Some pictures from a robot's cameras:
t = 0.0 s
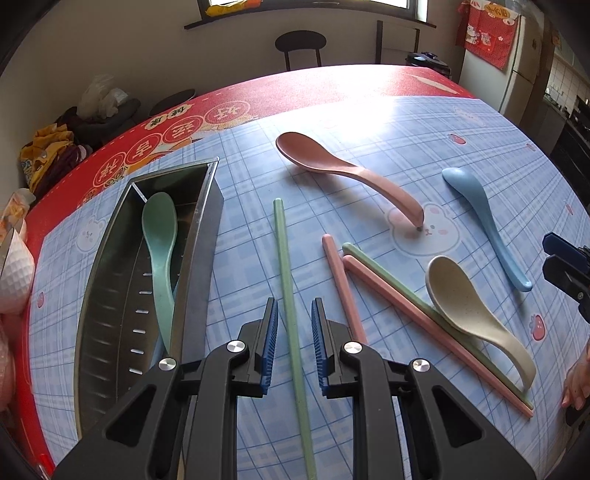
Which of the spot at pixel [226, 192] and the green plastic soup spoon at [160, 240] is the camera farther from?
spot at pixel [226, 192]
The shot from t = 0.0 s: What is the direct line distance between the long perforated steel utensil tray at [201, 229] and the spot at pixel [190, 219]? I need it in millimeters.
60
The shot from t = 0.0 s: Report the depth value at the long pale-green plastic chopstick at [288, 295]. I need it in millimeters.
141
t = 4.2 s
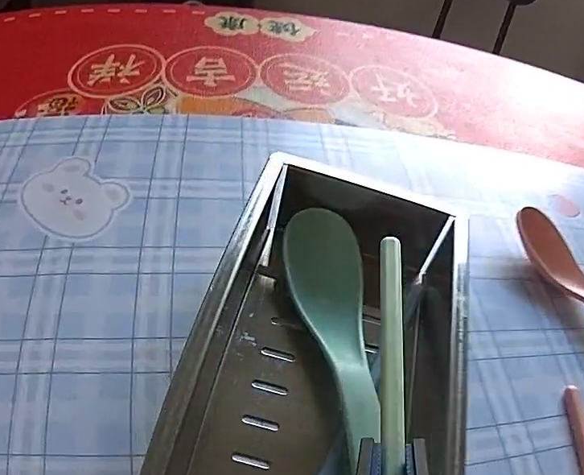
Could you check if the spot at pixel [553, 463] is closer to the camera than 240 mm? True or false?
True
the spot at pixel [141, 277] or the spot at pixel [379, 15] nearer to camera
spot at pixel [141, 277]
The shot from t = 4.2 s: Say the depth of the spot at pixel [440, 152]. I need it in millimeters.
336
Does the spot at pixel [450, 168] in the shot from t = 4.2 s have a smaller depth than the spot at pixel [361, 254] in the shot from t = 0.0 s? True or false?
False
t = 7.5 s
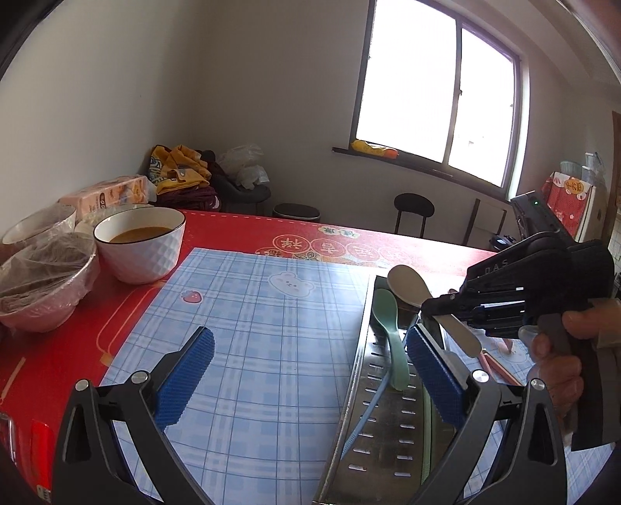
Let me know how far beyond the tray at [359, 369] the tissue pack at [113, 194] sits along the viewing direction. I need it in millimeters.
258
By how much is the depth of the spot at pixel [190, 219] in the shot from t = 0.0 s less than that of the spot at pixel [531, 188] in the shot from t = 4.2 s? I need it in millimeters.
149
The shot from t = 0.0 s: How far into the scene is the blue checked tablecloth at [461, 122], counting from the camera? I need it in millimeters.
252
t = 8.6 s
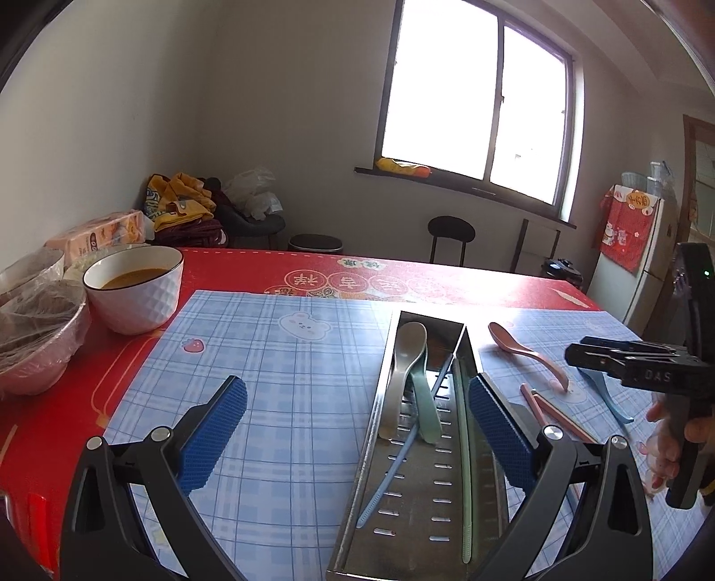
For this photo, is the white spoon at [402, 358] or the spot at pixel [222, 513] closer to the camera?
spot at pixel [222, 513]
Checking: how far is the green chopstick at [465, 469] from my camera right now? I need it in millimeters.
173
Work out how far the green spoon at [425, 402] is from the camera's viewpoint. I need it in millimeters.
219
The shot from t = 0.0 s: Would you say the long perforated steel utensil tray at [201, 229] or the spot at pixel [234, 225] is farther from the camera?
spot at pixel [234, 225]
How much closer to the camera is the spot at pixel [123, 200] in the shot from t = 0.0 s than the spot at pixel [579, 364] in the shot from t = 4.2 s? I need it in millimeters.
72
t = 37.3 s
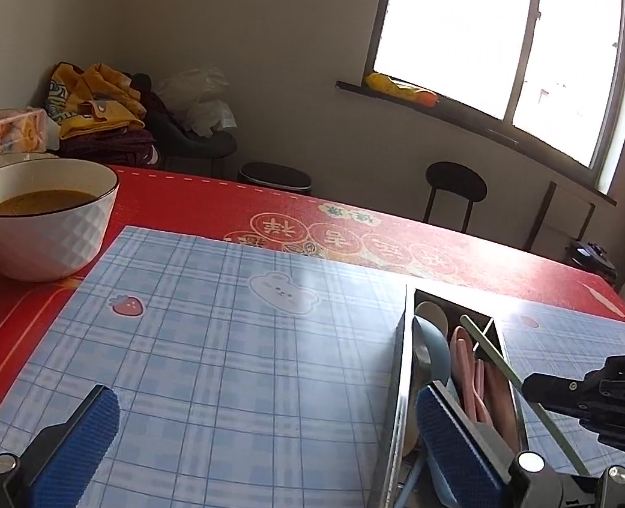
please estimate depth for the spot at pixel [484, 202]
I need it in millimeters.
1411
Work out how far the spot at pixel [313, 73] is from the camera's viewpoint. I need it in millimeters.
1141
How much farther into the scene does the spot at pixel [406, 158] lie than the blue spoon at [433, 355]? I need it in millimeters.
1063
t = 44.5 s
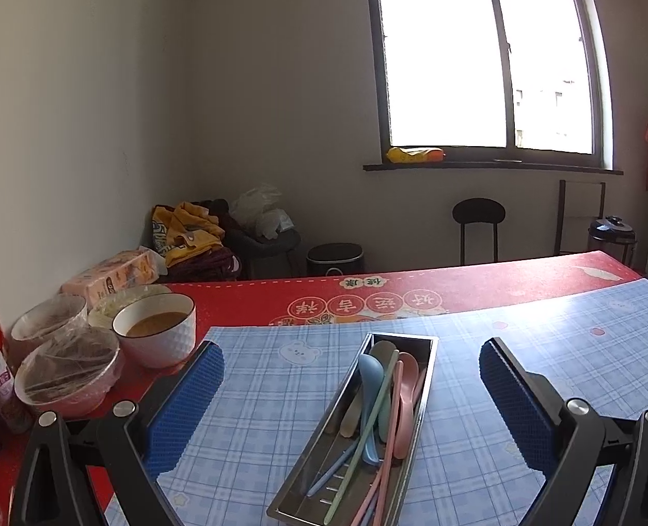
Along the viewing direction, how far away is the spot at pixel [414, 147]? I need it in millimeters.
1383
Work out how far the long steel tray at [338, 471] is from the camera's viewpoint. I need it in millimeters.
262
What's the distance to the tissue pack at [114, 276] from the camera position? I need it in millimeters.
635
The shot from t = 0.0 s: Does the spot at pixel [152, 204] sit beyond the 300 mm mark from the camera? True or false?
False
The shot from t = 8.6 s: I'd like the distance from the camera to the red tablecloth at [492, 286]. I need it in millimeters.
563
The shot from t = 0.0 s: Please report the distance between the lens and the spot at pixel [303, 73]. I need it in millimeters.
367
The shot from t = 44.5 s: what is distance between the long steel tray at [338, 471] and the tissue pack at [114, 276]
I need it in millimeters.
651
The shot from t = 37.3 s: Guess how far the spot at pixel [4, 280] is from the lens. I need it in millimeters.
234
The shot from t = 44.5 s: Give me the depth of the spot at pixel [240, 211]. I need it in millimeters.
1191
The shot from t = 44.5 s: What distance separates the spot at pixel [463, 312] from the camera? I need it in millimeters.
513
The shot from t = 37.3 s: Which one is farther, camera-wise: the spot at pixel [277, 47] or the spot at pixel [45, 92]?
spot at pixel [277, 47]
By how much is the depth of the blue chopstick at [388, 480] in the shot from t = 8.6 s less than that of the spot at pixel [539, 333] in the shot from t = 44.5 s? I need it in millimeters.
249
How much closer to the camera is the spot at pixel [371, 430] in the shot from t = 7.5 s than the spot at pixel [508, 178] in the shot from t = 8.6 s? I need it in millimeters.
1251
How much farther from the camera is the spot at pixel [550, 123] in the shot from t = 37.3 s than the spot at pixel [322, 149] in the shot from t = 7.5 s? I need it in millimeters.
256
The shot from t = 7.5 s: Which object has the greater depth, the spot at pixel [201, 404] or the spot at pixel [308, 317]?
spot at pixel [308, 317]
